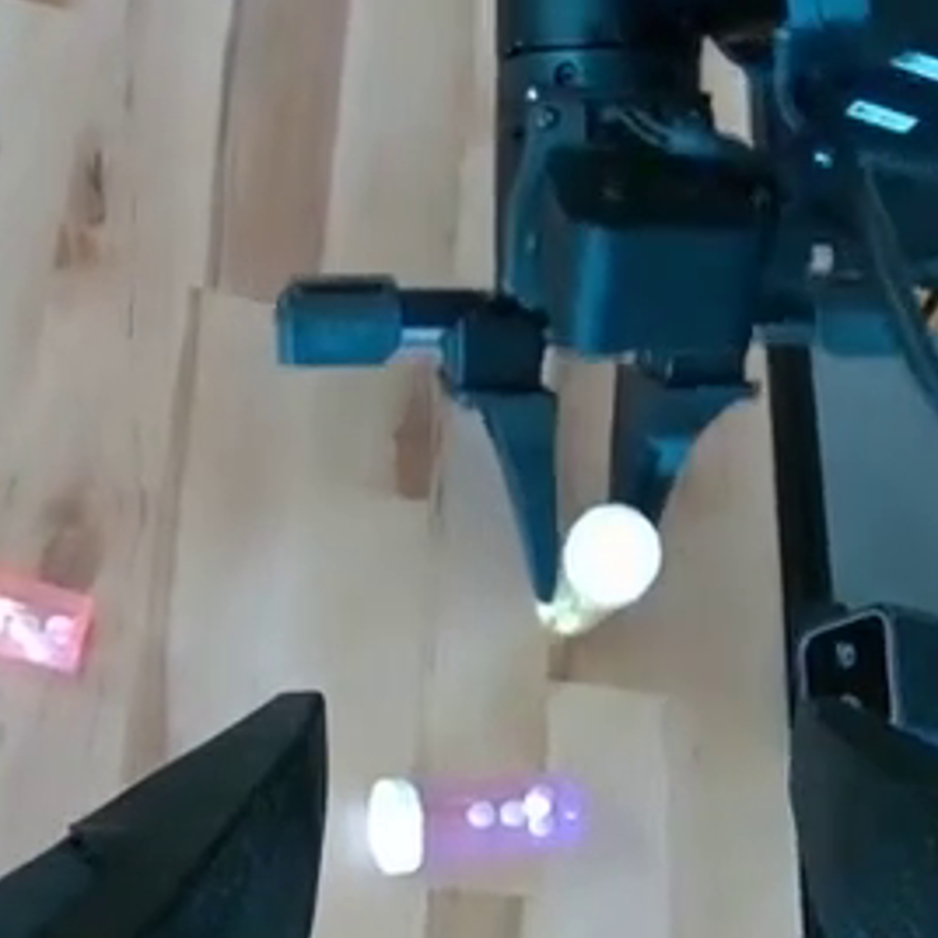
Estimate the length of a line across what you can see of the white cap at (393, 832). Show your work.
True size ≈ 2.8 cm
Edges: (393, 778), (393, 873)
Size in pixels = 873 - 778 = 95 px
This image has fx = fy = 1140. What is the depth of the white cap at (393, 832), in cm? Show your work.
Distance from the camera = focal length × true size / size in pixels = 1140 × 2.8 / 95 = 33.6 cm
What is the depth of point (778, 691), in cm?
41.0
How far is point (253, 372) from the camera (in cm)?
37.8
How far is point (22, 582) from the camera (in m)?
0.328
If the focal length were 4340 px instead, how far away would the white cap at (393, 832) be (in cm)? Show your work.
Distance from the camera = focal length × true size / size in pixels = 4340 × 2.8 / 95 = 127.9 cm
